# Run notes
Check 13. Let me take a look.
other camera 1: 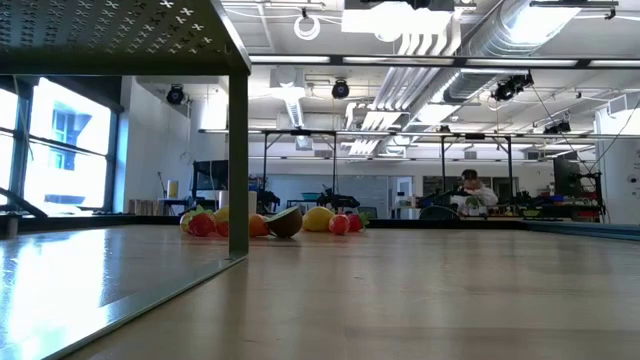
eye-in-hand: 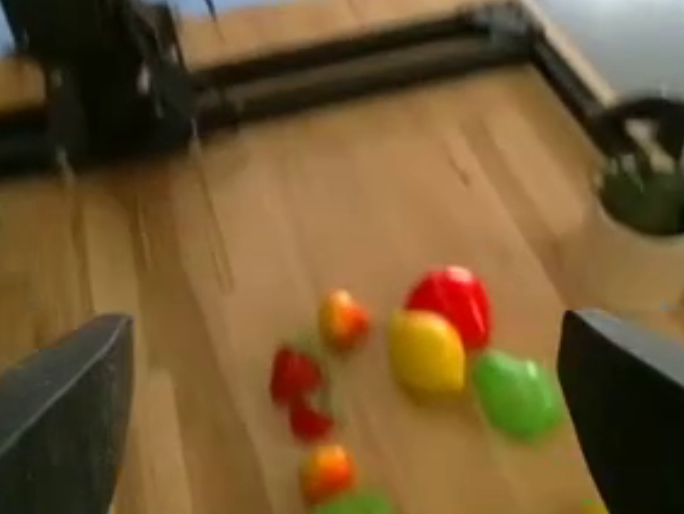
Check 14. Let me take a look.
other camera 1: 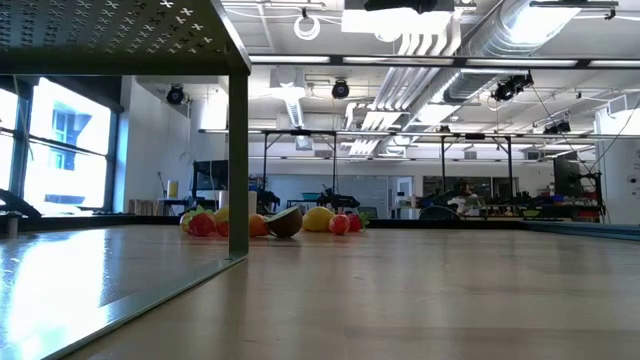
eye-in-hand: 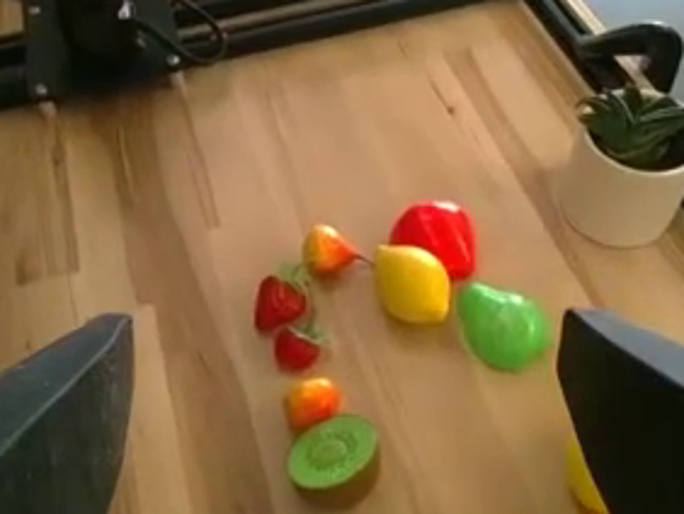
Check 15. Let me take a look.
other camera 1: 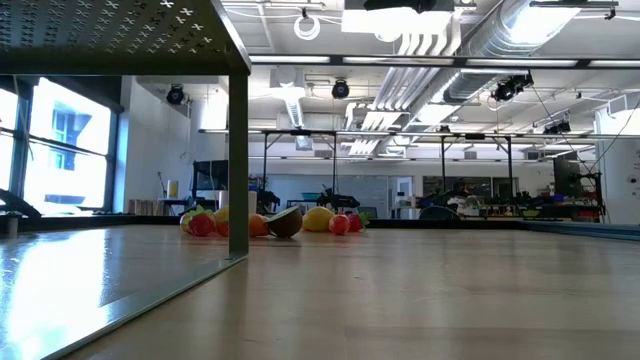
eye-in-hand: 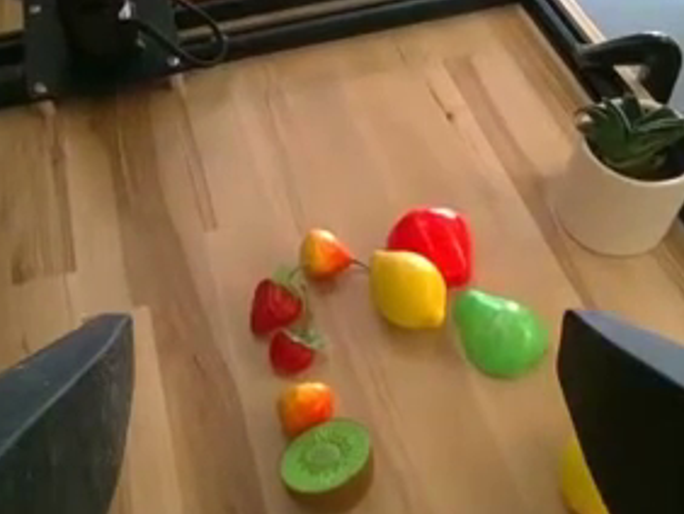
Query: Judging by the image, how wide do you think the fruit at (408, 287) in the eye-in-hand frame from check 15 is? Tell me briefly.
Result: Roughly 1.8 in.
